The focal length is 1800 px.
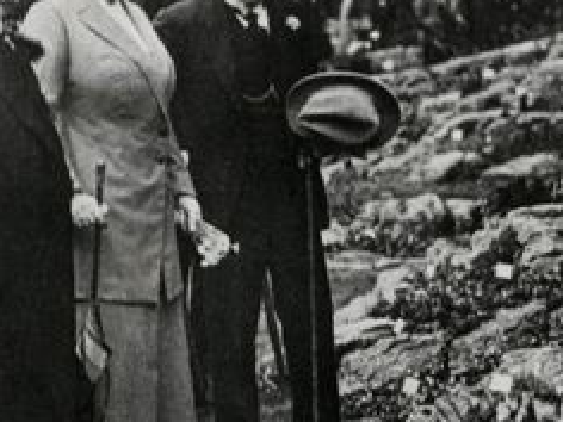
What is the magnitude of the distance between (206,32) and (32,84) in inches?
75.9

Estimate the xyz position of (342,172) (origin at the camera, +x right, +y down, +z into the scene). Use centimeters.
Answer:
(51, -32, 1513)

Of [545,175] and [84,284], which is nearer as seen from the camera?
[84,284]

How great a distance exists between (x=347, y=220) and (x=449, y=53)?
7649mm

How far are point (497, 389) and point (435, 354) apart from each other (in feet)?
3.93

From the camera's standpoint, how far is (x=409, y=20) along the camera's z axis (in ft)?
73.9

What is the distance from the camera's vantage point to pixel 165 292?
236 inches

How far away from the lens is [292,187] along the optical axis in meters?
7.27

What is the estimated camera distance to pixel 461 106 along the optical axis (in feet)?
55.3

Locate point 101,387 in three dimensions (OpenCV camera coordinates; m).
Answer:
(-0.59, 0.58, 5.89)

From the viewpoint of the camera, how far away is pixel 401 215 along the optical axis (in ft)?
41.2

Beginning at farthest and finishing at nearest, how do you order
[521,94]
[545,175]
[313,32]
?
[521,94], [545,175], [313,32]

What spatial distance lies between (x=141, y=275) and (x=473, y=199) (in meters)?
7.56

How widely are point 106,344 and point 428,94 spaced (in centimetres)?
1276

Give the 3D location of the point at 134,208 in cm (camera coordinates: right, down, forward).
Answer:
(-48, -1, 583)

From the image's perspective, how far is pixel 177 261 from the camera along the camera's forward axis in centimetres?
604

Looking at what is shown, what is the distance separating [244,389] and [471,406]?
1081 mm

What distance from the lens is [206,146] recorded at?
7.19m

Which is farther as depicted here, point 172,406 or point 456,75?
point 456,75

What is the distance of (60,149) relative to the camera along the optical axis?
5.36 meters

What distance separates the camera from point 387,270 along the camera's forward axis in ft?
36.4

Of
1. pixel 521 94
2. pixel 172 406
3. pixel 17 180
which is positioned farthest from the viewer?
pixel 521 94

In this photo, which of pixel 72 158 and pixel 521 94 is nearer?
pixel 72 158
